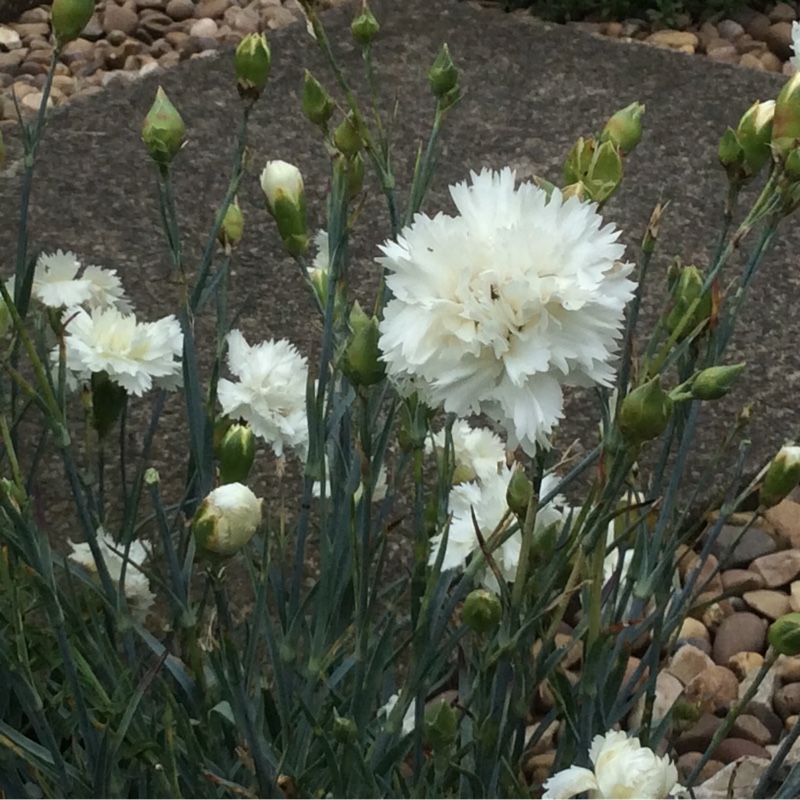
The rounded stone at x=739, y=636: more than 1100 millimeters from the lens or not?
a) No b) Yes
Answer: a) No
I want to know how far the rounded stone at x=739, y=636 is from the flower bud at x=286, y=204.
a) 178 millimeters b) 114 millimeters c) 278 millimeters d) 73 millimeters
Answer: c) 278 millimeters
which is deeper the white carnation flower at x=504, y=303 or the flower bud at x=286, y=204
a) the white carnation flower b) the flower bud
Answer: b) the flower bud
